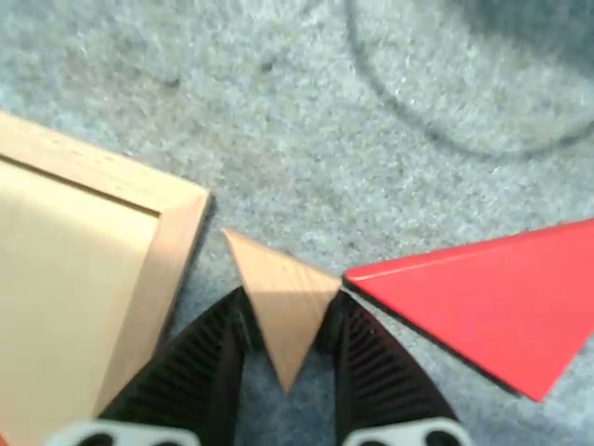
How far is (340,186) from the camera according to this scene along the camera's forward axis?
11.7 centimetres

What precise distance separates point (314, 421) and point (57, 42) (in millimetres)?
126

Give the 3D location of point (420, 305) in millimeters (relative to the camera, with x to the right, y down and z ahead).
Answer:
(31, 22, 114)

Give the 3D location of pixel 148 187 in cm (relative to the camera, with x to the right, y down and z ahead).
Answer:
(-4.0, -0.9, 10.5)

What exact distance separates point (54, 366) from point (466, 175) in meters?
0.126

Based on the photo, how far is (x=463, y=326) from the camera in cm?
11.6

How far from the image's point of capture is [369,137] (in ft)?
0.382

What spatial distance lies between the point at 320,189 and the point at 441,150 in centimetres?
3.6

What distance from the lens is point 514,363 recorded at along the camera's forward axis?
118 millimetres

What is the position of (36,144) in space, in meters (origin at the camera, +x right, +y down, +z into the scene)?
(-0.066, -0.019, 0.101)

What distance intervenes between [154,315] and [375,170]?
0.071 m

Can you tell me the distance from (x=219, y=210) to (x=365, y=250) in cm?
4.3

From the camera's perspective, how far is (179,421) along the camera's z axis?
0.077 meters

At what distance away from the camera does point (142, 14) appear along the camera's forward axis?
10.8 cm

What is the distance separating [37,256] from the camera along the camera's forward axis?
0.364 feet

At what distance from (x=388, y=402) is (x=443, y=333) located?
3.9 centimetres

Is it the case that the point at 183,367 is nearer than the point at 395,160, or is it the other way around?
the point at 183,367

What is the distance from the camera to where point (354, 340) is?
0.333 feet

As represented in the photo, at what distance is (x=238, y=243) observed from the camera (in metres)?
0.115

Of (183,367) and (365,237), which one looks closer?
(183,367)

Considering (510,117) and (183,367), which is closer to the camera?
(183,367)
